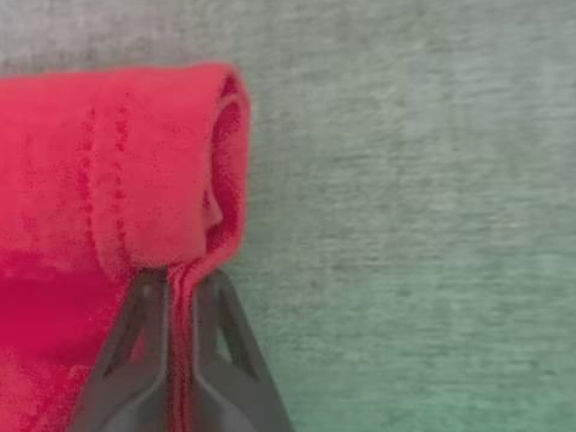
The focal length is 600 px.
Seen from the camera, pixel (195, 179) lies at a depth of 8.7 cm.
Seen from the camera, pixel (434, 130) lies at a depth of 10.6 cm.
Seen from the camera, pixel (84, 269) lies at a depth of 9.1 cm.
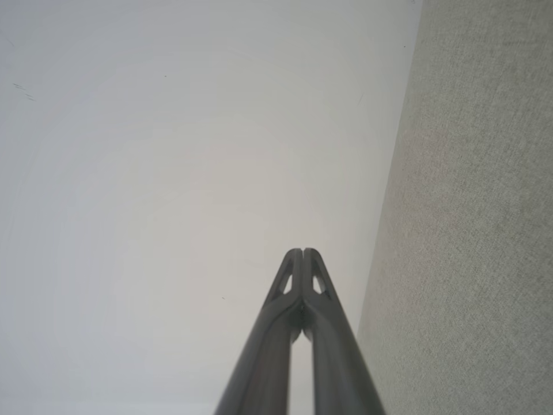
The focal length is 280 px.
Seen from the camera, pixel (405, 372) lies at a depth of 30.8 cm.
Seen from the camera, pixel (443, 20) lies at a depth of 24.4 cm.
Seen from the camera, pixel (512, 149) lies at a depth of 15.6 cm.
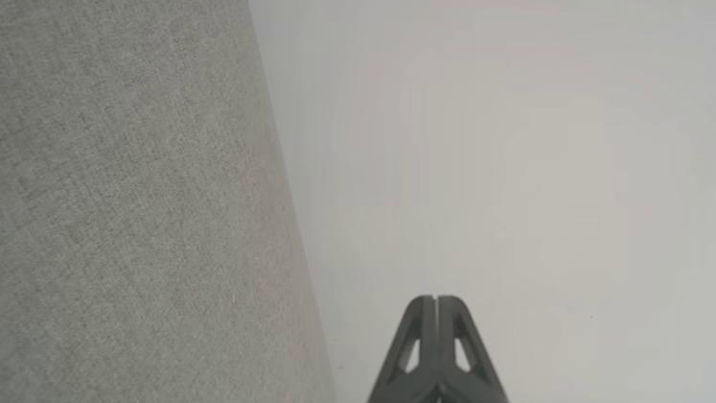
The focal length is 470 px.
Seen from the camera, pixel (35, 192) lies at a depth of 17.6 cm.
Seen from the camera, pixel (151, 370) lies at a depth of 22.6 cm.
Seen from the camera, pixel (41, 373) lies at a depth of 17.4 cm.
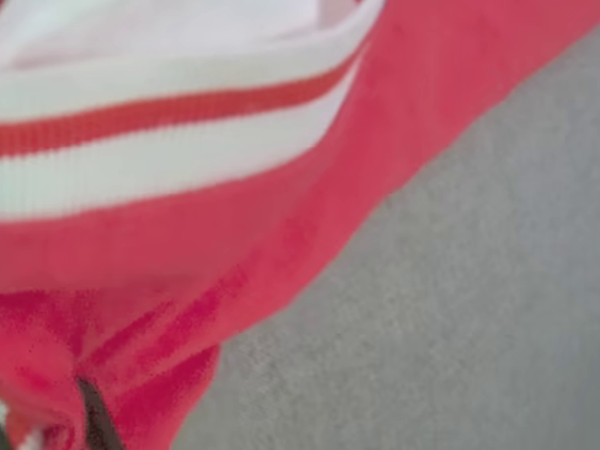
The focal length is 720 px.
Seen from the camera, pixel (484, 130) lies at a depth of 23.1 cm.
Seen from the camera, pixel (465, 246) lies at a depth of 22.2 cm.
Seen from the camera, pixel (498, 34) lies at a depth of 23.0 cm.
